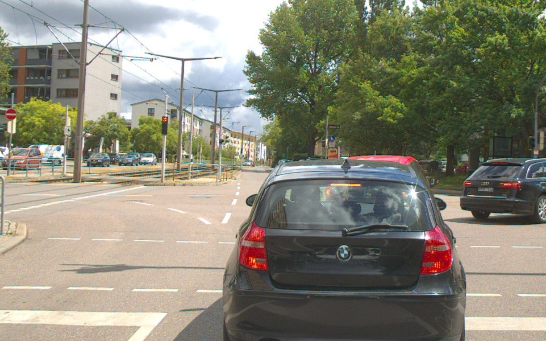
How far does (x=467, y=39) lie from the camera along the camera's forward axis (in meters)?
41.0

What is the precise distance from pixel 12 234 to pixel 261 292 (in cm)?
853

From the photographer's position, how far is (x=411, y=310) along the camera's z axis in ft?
14.6

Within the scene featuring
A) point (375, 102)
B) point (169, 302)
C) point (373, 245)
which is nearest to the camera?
point (373, 245)

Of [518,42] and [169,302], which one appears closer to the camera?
[169,302]

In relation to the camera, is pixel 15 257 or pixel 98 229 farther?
pixel 98 229

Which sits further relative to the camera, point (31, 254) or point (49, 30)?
point (49, 30)

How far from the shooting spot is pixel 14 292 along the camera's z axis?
7726mm

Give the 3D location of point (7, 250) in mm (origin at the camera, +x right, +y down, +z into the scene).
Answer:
(-3762, 1086, 10544)

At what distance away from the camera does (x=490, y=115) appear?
3614 cm

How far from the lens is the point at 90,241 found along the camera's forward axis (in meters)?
11.8

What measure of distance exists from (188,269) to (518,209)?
30.8 ft

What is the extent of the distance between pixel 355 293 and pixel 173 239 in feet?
26.5

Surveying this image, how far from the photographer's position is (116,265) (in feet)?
31.2

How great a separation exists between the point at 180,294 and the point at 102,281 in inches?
47.8

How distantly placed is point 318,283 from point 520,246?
8196mm

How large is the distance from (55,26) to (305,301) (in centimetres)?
3209

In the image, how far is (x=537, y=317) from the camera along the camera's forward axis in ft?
21.5

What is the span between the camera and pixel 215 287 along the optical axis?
8016 millimetres

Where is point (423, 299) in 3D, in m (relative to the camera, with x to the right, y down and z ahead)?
(0.96, 0.79, 4.60)

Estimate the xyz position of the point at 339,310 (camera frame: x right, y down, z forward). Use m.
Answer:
(0.41, 0.83, 4.48)

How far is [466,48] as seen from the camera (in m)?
40.9

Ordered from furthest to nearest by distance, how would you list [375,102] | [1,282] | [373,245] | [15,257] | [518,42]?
[375,102] → [518,42] → [15,257] → [1,282] → [373,245]
